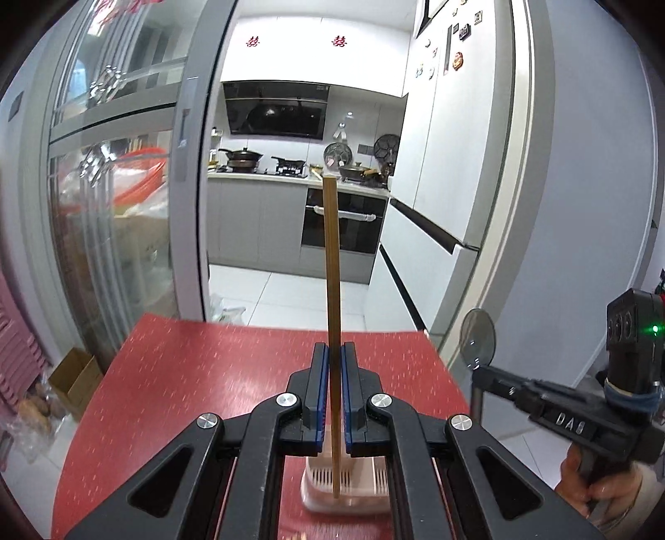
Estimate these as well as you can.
the surface at x=392, y=110 camera depth ... 6.4 feet
range the surface at x=118, y=324 to the surface at x=244, y=182 ... 4.9 feet
sensor-to-surface at x=244, y=182 distance ... 5.8 feet
lens-to-surface at x=394, y=230 distance ... 4.0 feet
the surface at x=406, y=186 depth (from camera) ... 3.6 feet
the surface at x=118, y=324 camera distance ... 2.0 feet
the surface at x=373, y=352 vs the surface at x=377, y=324 nearer ... the surface at x=373, y=352
